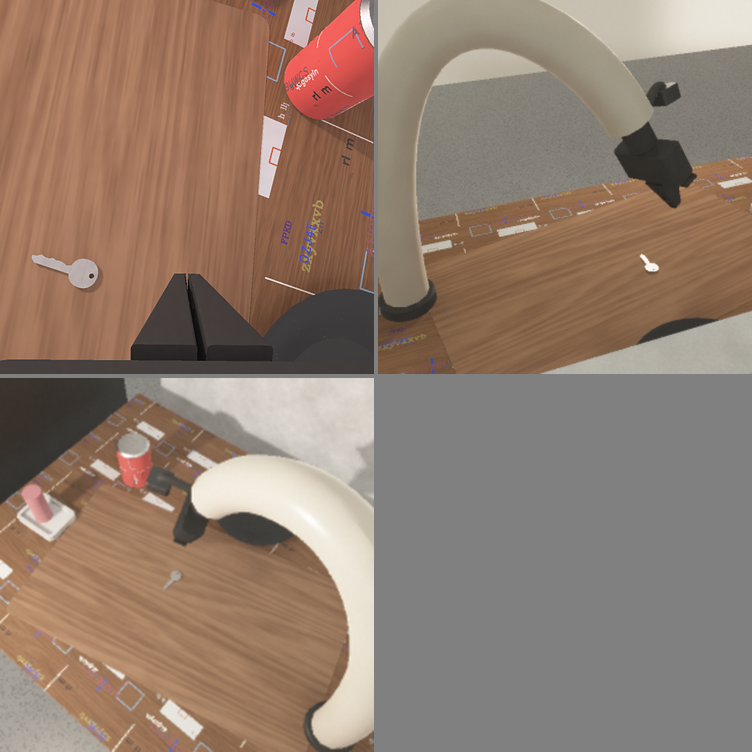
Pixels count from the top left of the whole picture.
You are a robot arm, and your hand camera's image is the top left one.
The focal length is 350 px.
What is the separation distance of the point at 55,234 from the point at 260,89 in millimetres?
236

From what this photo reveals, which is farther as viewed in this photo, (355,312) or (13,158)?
(355,312)

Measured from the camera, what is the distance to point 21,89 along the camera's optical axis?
0.928 feet

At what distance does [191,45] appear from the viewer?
1.100 ft

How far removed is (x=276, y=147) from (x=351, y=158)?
0.084 metres

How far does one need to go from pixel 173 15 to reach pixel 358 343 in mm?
352

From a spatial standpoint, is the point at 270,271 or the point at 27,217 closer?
the point at 27,217

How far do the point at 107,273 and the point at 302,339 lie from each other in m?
0.178

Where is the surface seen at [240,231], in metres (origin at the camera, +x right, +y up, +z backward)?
(0.048, -0.040, -0.315)

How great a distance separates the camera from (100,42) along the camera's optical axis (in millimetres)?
310

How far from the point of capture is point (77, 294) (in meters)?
0.267

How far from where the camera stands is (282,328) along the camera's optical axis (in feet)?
0.951

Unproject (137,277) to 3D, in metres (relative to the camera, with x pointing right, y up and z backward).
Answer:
(-0.041, -0.074, -0.282)

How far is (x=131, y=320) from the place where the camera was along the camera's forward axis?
0.275 meters

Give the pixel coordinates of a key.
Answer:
(73, 271)

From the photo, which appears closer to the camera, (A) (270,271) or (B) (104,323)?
(B) (104,323)

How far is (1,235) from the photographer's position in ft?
0.851

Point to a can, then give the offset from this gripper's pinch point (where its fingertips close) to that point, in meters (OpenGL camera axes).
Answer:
(355, 57), offset (0.129, 0.141, -0.124)

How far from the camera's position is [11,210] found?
264 millimetres
